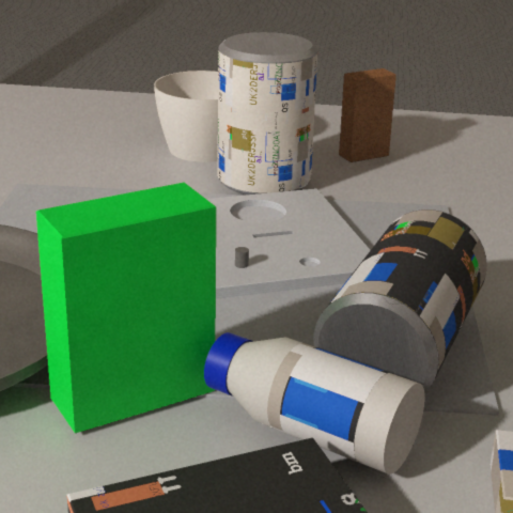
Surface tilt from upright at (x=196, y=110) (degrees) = 6
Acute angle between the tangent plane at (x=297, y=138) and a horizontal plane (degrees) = 90
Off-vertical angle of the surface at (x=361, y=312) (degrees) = 0
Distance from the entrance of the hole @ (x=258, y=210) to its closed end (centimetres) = 0.5
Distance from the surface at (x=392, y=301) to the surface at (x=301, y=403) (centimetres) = 6.9
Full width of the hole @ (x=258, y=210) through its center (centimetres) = 4.1
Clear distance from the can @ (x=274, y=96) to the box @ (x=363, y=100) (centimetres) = 5.1
